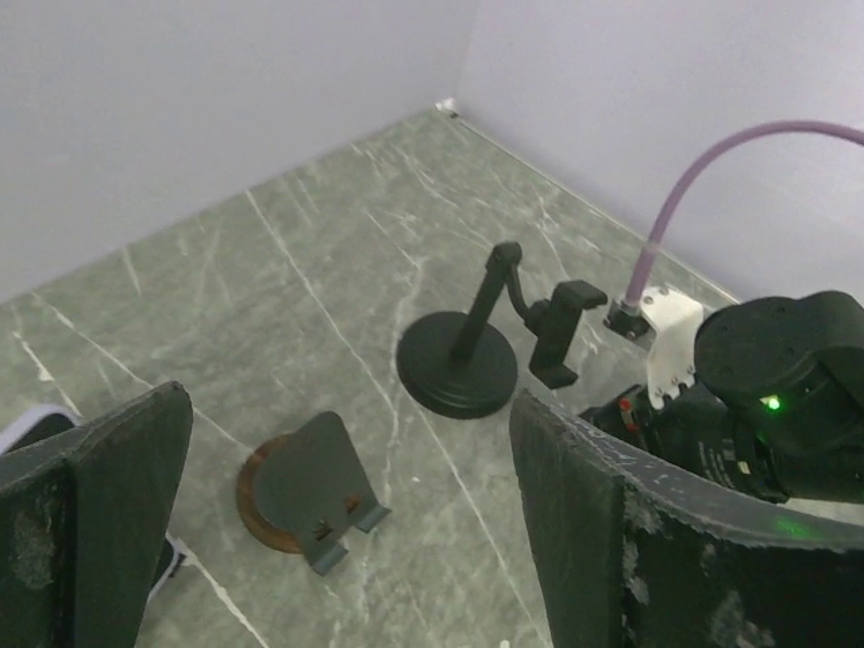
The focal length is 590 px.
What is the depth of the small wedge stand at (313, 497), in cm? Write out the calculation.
Physical size: about 9.3 cm
Opposite edges: (250, 531), (365, 471)
Size in the image = sqrt((365 - 250)^2 + (531 - 471)^2) = 130 px
Depth = focal length * physical size / size in the image = 590 * 9.3 / 130 = 42.2 cm
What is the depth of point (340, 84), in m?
0.66
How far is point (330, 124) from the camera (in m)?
0.69
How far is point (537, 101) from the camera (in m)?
0.77
